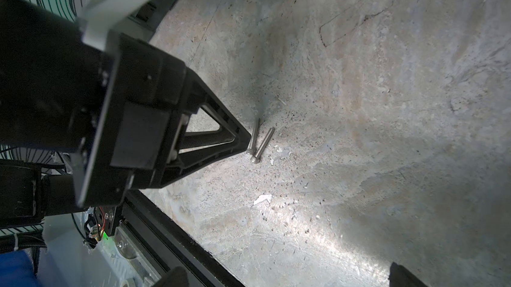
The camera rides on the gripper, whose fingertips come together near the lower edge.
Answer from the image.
To face the silver screw near 257,155 head-on, the hand should translate 2.6 cm to the left and 0.4 cm up.
Measured along the approach axis, the fingertips are short of the silver screw near 257,155 by 11.8 cm.
